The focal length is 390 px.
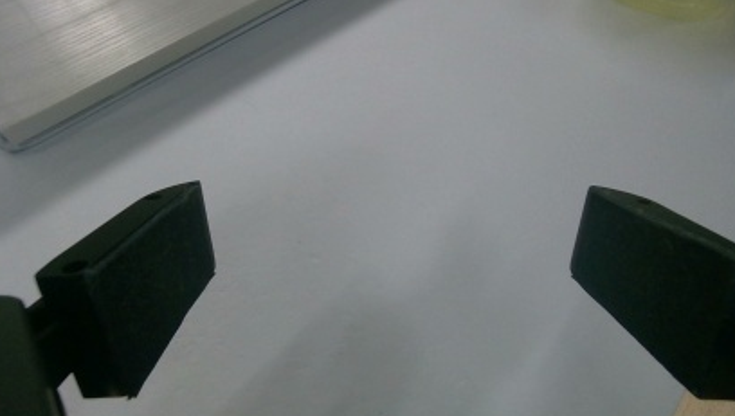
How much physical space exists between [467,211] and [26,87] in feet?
0.734

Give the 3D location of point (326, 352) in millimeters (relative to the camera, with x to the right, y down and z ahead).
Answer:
(-14, 50, 135)

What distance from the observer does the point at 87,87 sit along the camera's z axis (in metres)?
0.193

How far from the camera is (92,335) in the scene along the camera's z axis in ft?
0.201

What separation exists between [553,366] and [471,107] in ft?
0.419

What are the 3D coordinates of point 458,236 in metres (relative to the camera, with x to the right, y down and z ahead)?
(0.037, 0.012, 0.160)

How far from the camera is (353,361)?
0.438 feet

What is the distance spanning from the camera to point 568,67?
220 millimetres

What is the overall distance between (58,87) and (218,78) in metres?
0.076

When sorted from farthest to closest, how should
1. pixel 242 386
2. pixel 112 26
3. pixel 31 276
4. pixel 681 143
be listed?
pixel 112 26 > pixel 681 143 > pixel 31 276 > pixel 242 386

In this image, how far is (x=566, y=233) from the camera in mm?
161

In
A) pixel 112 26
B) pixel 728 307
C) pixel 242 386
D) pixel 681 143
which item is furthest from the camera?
pixel 112 26

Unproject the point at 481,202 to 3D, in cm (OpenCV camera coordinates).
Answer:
(4.9, -0.2, 16.9)

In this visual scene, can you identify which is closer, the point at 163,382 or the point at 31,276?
the point at 163,382

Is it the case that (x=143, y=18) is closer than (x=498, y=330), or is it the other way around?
(x=498, y=330)

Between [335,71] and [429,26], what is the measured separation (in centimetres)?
7.2

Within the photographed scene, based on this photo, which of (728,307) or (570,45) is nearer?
(728,307)

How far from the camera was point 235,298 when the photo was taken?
0.480 ft

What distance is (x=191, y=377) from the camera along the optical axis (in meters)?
0.131

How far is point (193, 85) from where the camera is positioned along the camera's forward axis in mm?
214

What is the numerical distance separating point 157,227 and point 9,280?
0.127 meters

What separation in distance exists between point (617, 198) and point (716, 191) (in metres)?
0.131

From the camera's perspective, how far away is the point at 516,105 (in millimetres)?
204
